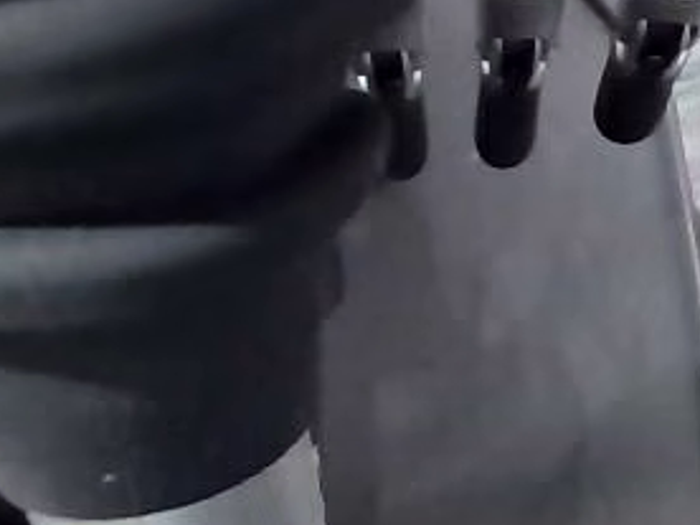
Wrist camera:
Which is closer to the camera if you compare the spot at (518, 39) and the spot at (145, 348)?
The spot at (145, 348).
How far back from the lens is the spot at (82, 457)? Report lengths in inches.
Approximately 2.4 inches.
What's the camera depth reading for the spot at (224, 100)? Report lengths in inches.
Approximately 2.1 inches.
